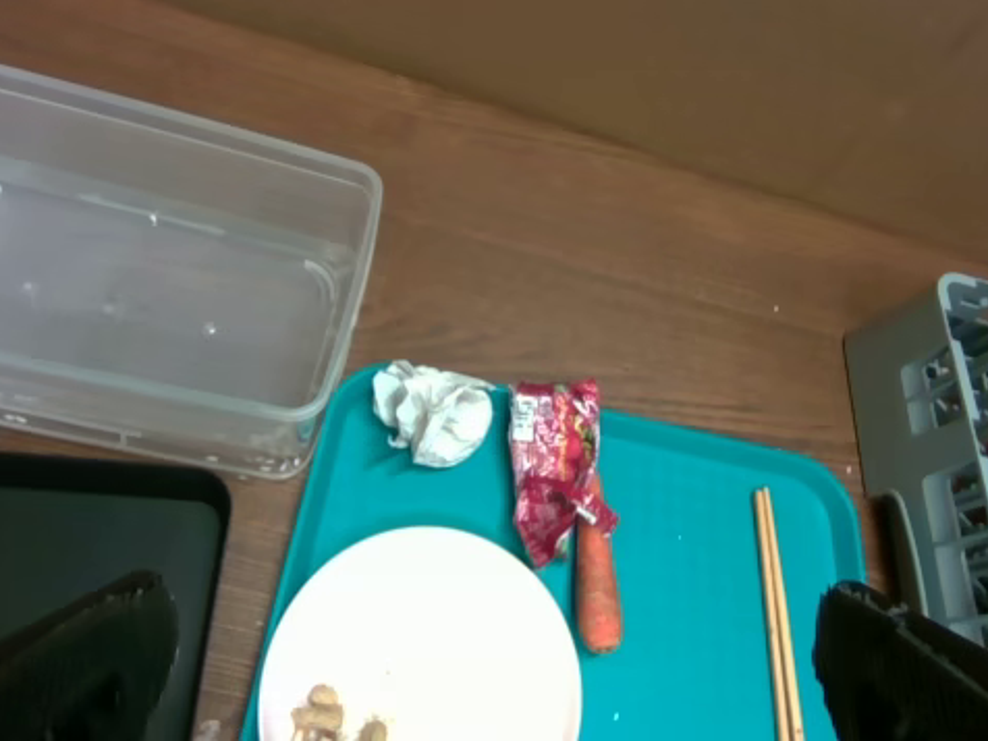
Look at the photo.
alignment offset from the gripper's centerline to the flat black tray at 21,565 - left 0.272 meters; down 0.197 meters
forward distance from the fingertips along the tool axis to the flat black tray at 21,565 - 0.222 meters
